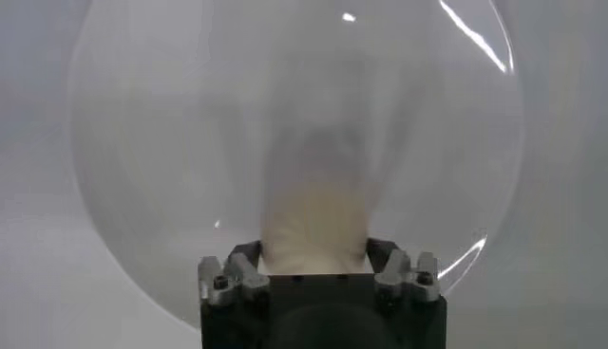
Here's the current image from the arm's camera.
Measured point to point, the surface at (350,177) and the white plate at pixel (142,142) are 0.15 meters apart.
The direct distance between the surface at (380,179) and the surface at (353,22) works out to 0.12 meters.
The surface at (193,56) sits 0.22 meters from the camera.
